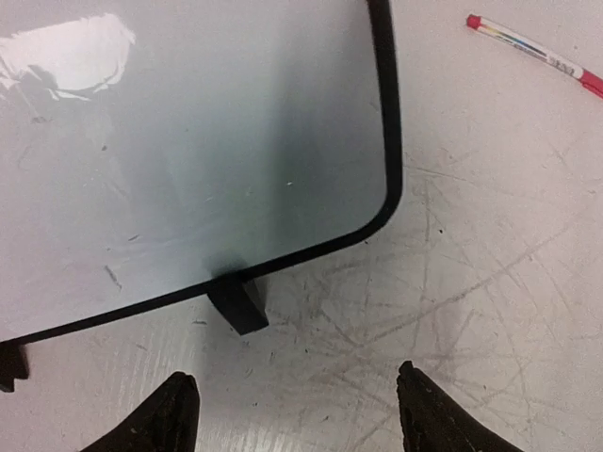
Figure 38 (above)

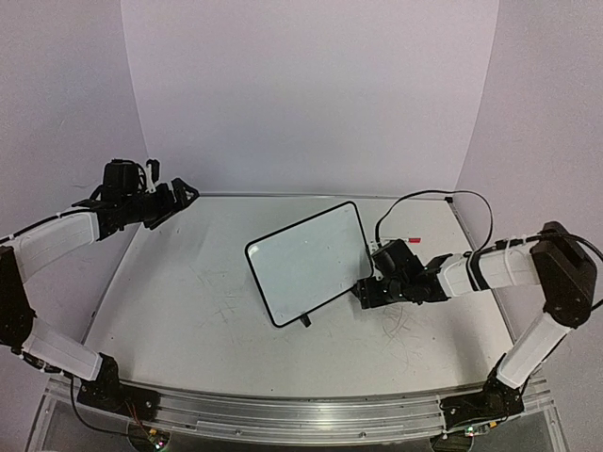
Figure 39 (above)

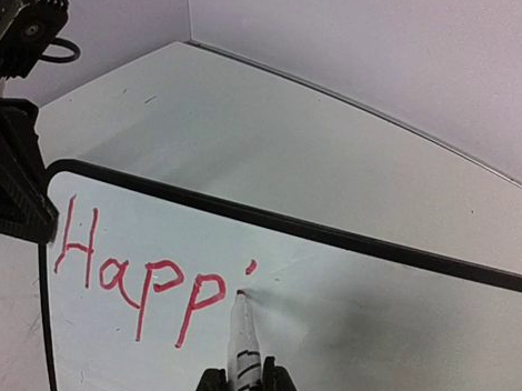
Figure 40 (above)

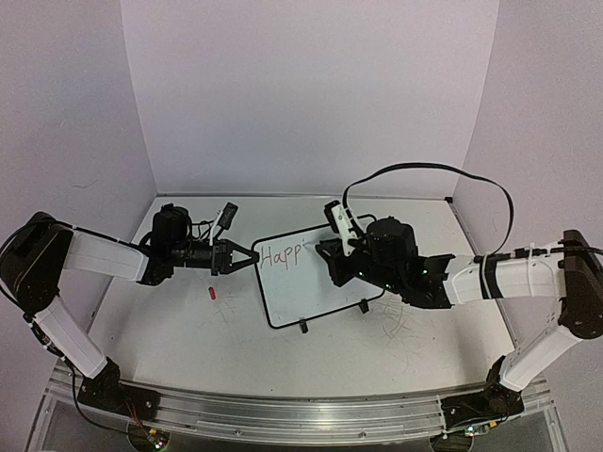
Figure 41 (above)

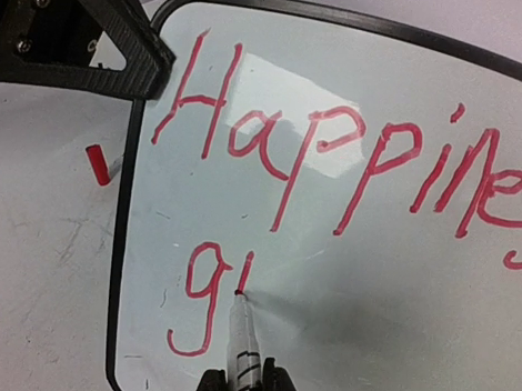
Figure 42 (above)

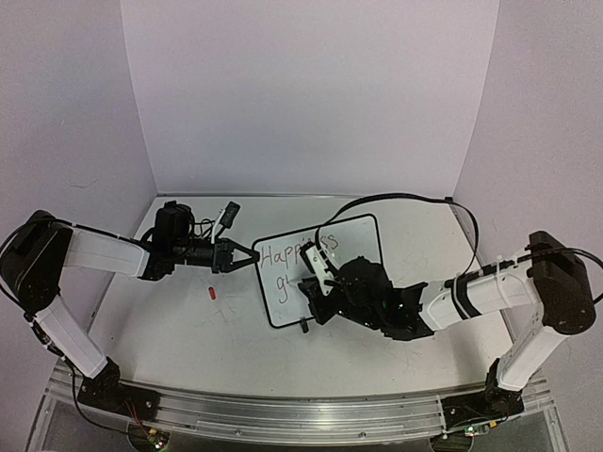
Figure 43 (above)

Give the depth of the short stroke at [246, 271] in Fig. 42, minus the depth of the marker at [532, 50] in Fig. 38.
-28 mm.

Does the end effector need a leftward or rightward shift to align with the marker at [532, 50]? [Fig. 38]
Right.

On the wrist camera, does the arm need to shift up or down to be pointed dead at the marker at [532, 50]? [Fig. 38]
Up.

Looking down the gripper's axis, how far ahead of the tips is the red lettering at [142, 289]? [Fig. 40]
66 mm.

